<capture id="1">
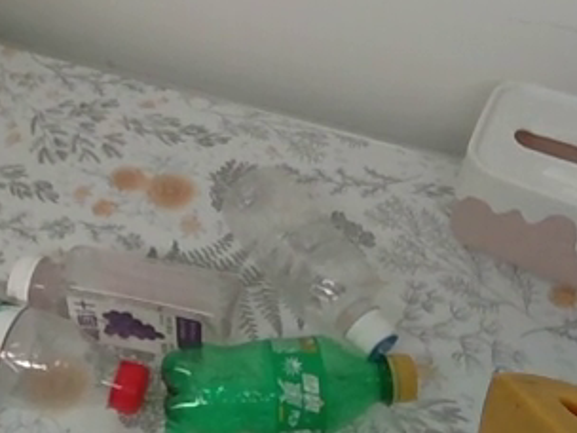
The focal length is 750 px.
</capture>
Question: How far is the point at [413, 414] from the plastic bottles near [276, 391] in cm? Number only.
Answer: 11.1

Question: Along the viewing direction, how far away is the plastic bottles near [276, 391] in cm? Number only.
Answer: 46.0

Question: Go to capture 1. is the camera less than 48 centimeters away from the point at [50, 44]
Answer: no

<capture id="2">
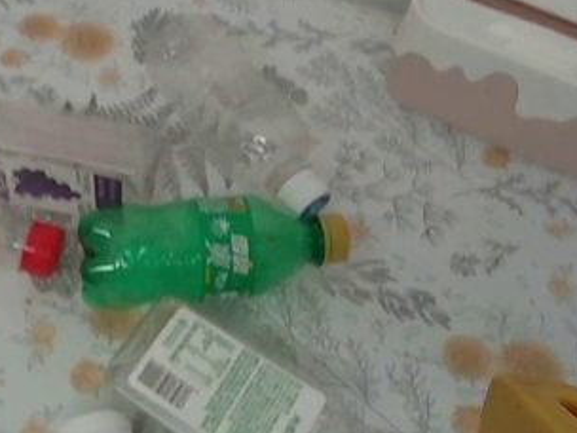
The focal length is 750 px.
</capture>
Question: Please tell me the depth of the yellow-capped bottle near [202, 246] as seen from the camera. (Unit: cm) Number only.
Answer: 41.9

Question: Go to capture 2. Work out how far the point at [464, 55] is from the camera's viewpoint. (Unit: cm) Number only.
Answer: 51.2

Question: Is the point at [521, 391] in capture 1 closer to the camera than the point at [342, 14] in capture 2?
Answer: yes

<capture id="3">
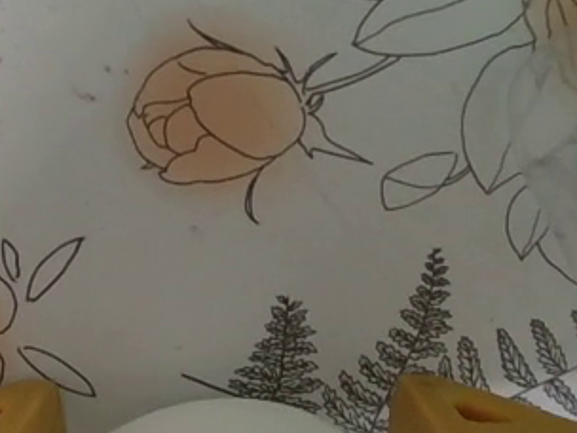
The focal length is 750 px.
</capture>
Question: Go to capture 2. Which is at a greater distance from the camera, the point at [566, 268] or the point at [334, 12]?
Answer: point at [334, 12]

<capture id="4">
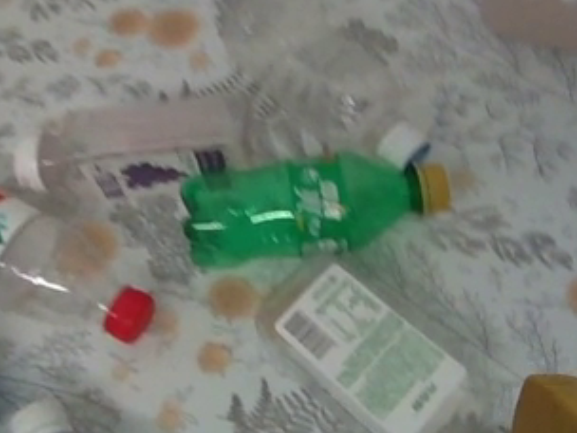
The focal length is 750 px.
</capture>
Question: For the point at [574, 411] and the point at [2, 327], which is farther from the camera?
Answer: point at [2, 327]

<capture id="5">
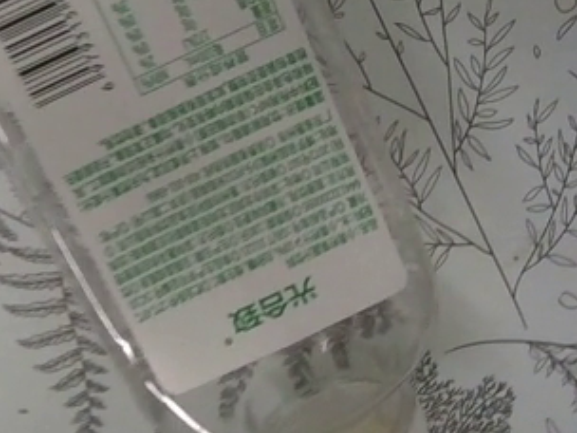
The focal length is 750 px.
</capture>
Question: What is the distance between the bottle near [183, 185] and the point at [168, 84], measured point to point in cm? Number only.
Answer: 1.9

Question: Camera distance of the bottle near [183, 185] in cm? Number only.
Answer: 13.5

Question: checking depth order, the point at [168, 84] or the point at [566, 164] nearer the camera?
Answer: point at [168, 84]

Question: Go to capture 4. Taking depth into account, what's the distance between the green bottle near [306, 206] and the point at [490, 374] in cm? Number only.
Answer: 14.1

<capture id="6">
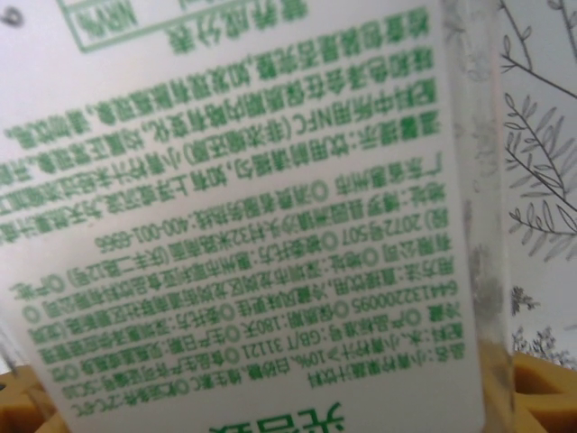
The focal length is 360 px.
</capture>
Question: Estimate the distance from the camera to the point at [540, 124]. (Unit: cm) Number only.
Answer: 8.1

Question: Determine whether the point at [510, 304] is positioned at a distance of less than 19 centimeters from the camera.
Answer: yes

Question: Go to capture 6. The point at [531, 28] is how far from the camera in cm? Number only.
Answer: 7.4

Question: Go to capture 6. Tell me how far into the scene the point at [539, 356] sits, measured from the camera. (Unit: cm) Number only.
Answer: 10.5

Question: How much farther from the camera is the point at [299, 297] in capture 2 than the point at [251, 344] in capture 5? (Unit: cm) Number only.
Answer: 33.3

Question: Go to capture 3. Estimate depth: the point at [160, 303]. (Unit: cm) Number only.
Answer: 9.0

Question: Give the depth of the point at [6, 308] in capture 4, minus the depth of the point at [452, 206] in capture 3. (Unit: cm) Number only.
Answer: 36.1

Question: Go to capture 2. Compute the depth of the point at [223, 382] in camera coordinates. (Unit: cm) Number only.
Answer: 39.9

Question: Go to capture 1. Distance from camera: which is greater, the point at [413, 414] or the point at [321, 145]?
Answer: point at [321, 145]

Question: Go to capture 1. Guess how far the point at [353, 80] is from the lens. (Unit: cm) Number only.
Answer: 72.0

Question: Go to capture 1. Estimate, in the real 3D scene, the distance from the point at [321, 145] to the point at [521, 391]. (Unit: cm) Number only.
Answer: 60.5

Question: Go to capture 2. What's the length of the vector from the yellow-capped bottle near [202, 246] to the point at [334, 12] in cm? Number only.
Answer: 29.2

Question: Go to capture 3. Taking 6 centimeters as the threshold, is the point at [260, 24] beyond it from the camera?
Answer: yes

